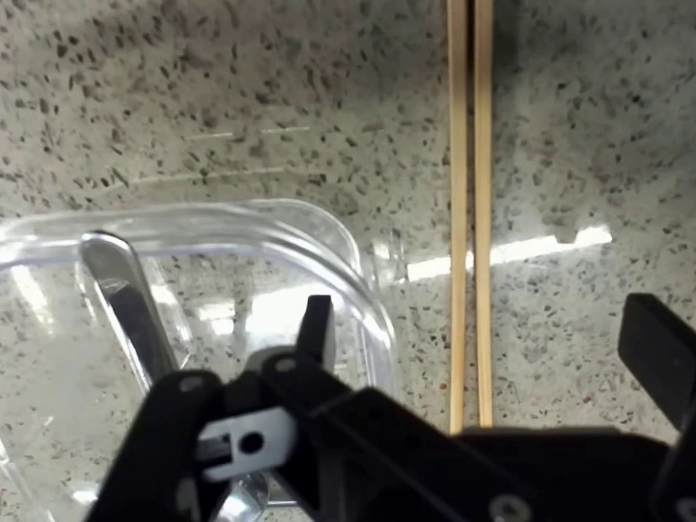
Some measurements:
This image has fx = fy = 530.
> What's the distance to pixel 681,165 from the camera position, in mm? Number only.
167
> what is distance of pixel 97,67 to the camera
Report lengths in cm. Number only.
17.3
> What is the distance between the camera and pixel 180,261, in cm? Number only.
20.3
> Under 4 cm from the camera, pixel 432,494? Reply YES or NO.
NO
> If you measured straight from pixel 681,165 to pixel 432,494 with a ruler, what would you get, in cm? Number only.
14.9
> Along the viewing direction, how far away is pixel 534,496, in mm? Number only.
71
